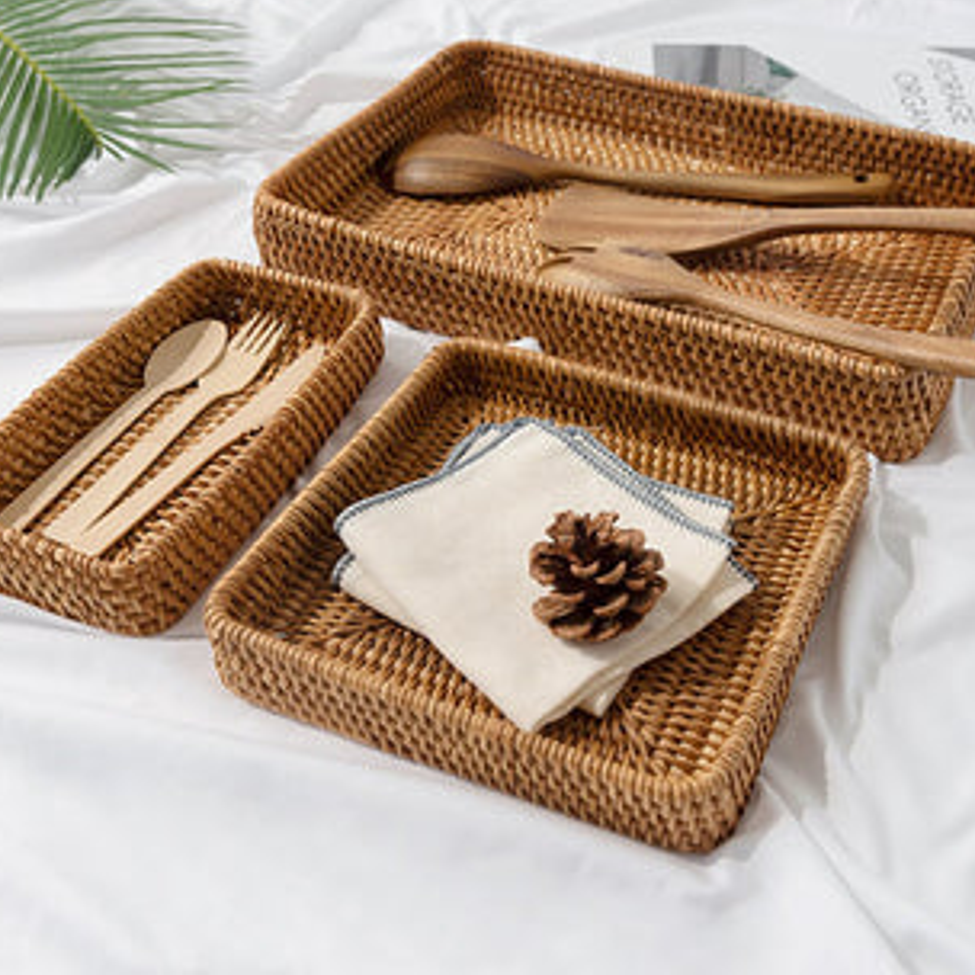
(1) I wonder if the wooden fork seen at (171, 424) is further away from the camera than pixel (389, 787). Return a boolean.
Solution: True
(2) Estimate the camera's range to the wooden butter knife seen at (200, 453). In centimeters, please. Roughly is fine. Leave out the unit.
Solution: 85
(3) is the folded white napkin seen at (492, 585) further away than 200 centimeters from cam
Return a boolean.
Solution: False
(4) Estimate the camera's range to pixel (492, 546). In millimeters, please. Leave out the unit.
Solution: 779
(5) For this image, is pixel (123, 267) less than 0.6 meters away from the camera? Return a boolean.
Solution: False
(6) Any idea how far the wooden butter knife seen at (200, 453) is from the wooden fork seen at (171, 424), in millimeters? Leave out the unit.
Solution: 26
